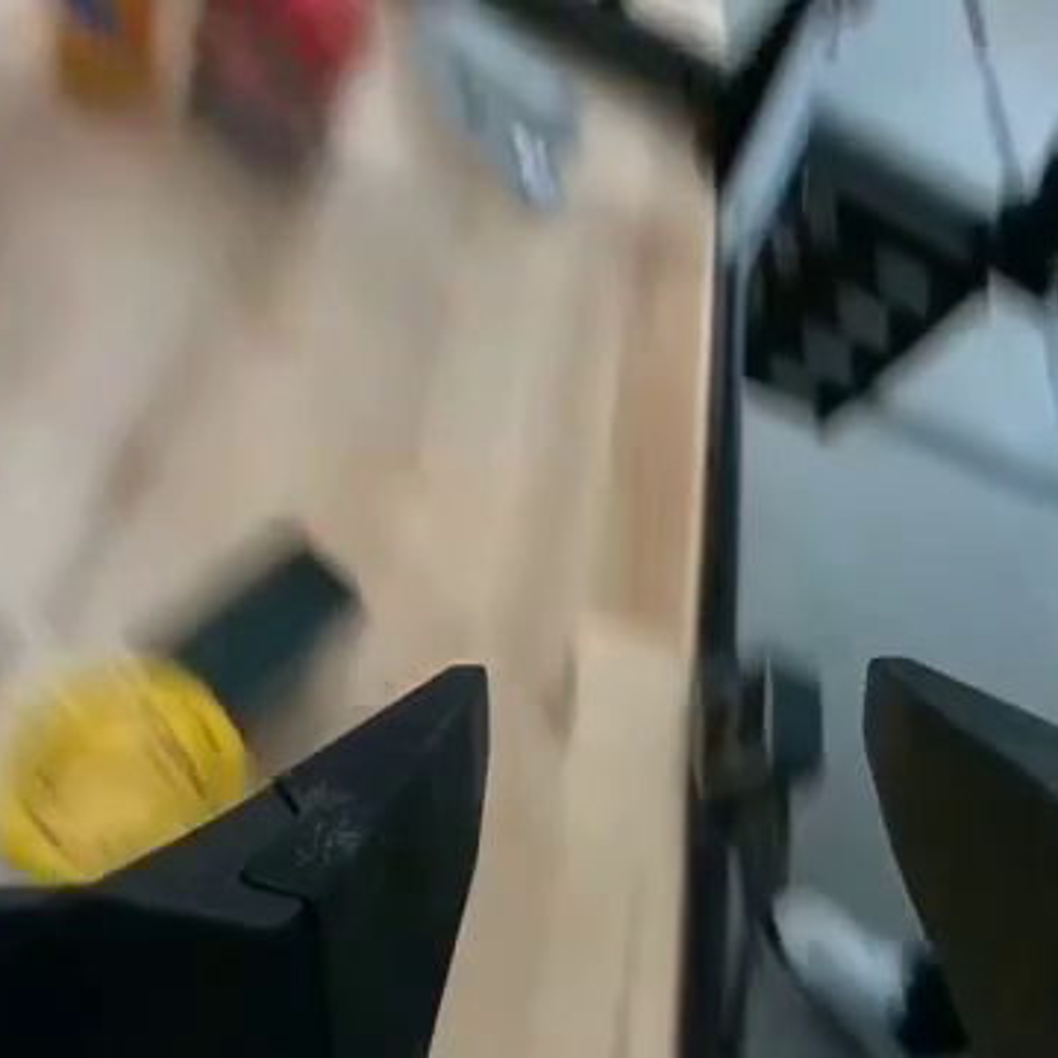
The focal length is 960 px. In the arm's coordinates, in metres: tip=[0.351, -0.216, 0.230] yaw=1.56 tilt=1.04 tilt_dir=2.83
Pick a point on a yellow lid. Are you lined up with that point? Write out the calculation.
Yellow lid: pixel (116, 771)
Going straight down, the gripper lands at: (254, 1007)
Error right in the picture ≈ -0.054 m
Error up in the picture ≈ 0.024 m
Picture right, in the arm's axes = (cos(yaw), sin(yaw)) = (cos(1.56), sin(1.56)) = (0.011, 1.000)
Picture up, in the arm's axes = (-sin(yaw), cos(yaw)) = (-1.000, 0.011)
Move = error right * picture right + error up * picture up = -0.054 * (0.011, 1.000) + 0.024 * (-1.000, 0.011) = (-0.025, -0.054) m
Target = tip + move = (0.351, -0.216) + (-0.025, -0.054) = (0.326, -0.270) m
Distance to move = sqrt((-0.025)^2 + (-0.054)^2) = 0.060 m
Lined up (within 0.02 m)? 0.060 >= 0.02, so no
